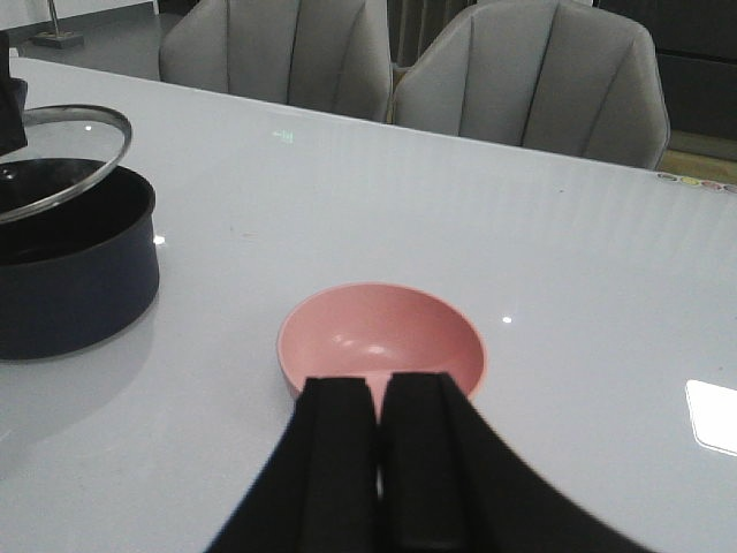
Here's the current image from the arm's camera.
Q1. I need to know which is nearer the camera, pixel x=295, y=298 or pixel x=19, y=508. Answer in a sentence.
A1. Looking at pixel x=295, y=298 and pixel x=19, y=508, the camera sits closer to pixel x=19, y=508.

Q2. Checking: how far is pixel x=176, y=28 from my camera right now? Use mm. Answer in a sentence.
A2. Relative to the camera, pixel x=176, y=28 sits at a depth of 1130 millimetres.

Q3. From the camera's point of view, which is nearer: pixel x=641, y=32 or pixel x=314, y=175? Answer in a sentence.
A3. Comparing how far pixel x=641, y=32 and pixel x=314, y=175 are from the camera, the nearer is pixel x=314, y=175.

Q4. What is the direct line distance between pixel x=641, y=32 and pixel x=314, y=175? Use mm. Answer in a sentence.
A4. The distance of pixel x=641, y=32 from pixel x=314, y=175 is about 684 millimetres.

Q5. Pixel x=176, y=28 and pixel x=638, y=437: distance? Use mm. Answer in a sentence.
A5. Measured point to point, pixel x=176, y=28 and pixel x=638, y=437 are 1094 millimetres apart.

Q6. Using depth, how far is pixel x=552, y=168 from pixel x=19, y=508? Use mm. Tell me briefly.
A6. Straight-line distance, pixel x=552, y=168 to pixel x=19, y=508: 701 millimetres.

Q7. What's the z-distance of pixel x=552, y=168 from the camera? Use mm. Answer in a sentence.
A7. In camera coordinates, pixel x=552, y=168 has a depth of 784 millimetres.

